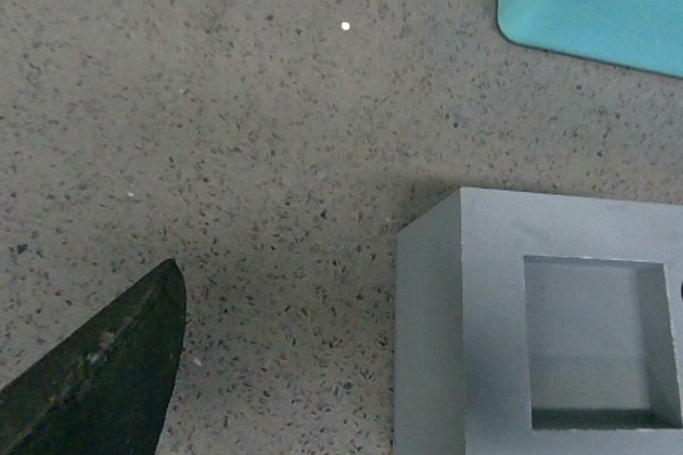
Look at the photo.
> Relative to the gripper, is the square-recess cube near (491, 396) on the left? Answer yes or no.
No
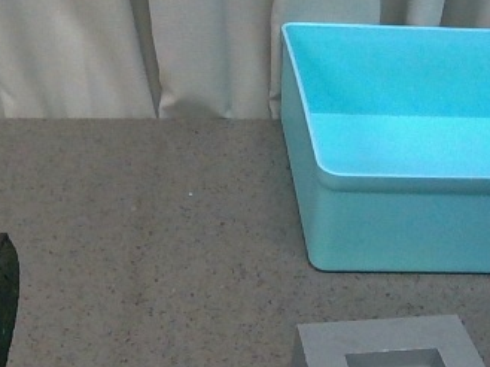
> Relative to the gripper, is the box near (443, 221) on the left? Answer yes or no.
No
